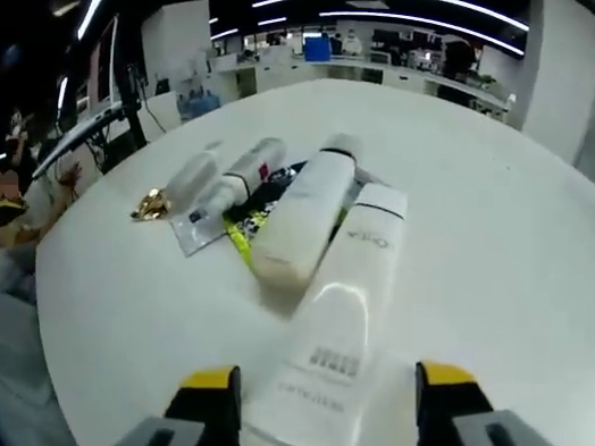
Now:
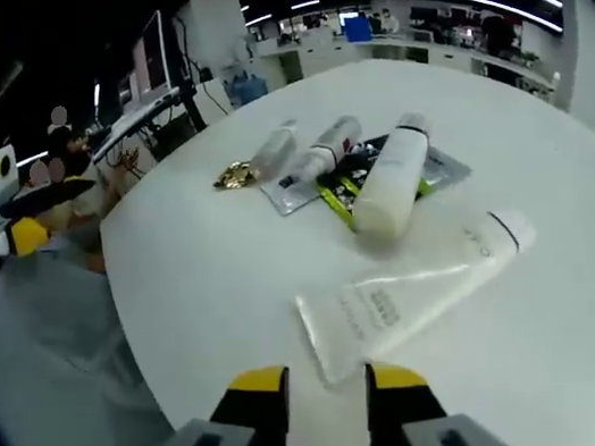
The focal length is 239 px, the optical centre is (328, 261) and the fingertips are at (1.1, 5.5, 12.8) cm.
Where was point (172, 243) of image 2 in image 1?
[87, 280]
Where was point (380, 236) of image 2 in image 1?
[282, 286]
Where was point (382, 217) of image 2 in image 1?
[281, 264]
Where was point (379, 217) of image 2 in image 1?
[278, 264]
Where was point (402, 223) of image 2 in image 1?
[307, 267]
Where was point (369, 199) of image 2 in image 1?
[266, 243]
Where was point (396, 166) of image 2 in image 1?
[307, 199]
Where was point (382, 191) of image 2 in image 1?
[281, 233]
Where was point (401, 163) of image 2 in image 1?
[314, 196]
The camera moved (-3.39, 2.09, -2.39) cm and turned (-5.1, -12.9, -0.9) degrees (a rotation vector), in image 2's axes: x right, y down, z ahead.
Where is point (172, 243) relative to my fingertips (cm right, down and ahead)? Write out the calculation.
Match in image 1: (87, 280)
Lens distortion: too large to triangulate
Depth ≈ 23.1 cm
Right of the camera ≈ -17.9 cm
Down from the camera ≈ -2.1 cm
Offset = (right, down, depth) - fingertips = (-17.9, -2.1, 23.1) - (1.1, 5.5, 12.8) = (-19.0, -7.6, 10.3) cm
If I closed now, would that point be between the fingertips? no
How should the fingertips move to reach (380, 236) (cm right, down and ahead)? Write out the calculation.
Match in image 1: (282, 286)
Lens distortion: small
With the camera's turn undone = (282, 286) rotated by (5.1, 12.9, 0.9) degrees = (336, 264)
Parallax in x = 336 - 380 = -44 px
Pixels from centre = 336 - 328 = 8 px
Depth = (focal length * move right - pixels from centre * move ahead) / parallax = (239 * (-3.39) - 8 * (-2.39)) / (-44) = (-810.21 - (-19.12)) / (-44) = -791.09 / (-44) = 18.0 cm
Right of the camera ≈ 4.1 cm
Down from the camera ≈ -2.0 cm
Offset = (right, down, depth) - fingertips = (4.1, -2.0, 18.0) - (1.1, 5.5, 12.8) = (3.0, -7.5, 5.2) cm
If I closed now, would that point be between the fingertips? no
